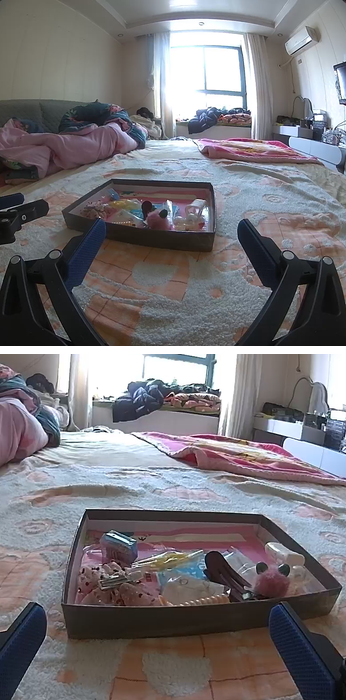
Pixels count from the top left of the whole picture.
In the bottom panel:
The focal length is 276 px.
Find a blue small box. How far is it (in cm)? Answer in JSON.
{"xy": [117, 545], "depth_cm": 33.5}
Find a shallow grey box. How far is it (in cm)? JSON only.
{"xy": [192, 624], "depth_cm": 23.6}
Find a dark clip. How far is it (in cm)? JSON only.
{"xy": [224, 568], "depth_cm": 31.7}
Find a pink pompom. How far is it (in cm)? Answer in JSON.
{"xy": [271, 584], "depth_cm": 25.5}
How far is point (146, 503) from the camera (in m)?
0.572
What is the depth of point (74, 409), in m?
2.413
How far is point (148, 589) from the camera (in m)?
0.274
